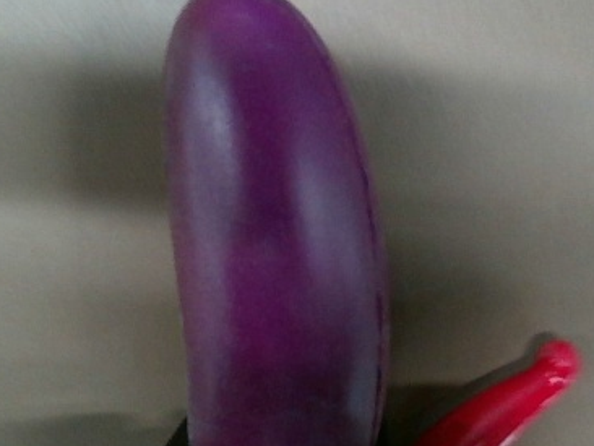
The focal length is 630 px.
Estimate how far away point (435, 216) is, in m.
0.148
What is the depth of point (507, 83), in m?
0.142
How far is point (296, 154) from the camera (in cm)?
9.9
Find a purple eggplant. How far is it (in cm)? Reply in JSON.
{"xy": [278, 252], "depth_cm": 10.1}
